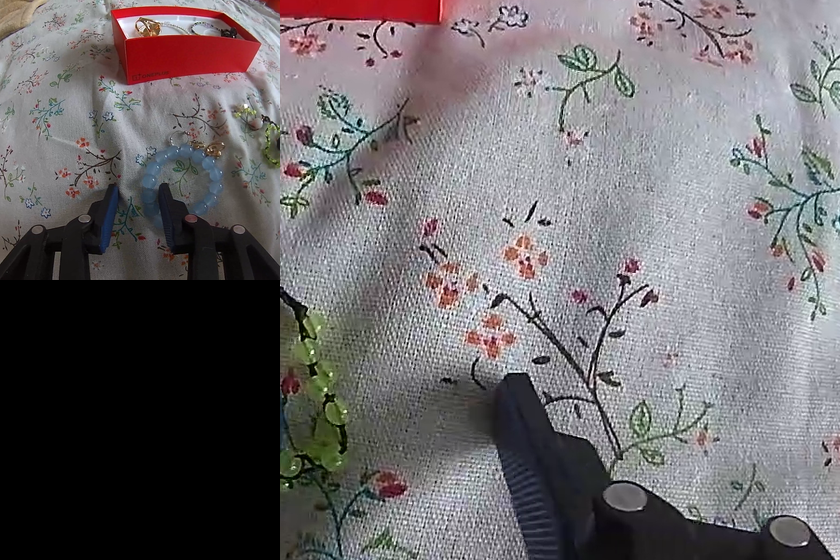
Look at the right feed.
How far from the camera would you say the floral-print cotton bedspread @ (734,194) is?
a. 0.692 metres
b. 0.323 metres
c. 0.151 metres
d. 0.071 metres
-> c. 0.151 metres
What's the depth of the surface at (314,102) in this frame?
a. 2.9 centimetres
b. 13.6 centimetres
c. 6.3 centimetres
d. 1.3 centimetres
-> b. 13.6 centimetres
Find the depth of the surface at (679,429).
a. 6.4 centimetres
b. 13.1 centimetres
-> b. 13.1 centimetres
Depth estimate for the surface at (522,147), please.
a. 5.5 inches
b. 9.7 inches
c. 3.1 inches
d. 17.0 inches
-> a. 5.5 inches
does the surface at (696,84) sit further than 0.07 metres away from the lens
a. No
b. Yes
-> b. Yes
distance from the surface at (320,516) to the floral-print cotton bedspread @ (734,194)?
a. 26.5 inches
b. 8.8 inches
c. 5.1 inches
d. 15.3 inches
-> c. 5.1 inches
